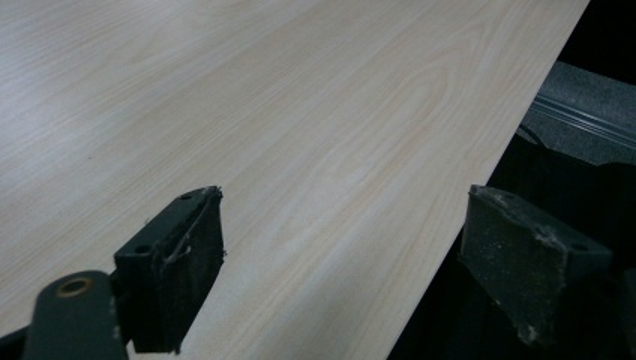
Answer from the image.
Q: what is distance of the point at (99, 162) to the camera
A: The distance between the lens and the point at (99, 162) is 17.7 cm.
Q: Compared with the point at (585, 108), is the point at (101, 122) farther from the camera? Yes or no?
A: no
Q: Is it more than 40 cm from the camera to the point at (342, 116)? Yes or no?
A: no
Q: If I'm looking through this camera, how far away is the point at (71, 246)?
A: In this image, the depth of the point at (71, 246) is roughly 14.8 cm.
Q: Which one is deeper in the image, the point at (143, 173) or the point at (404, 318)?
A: For the point at (404, 318) versus the point at (143, 173), the deeper object is the point at (143, 173).
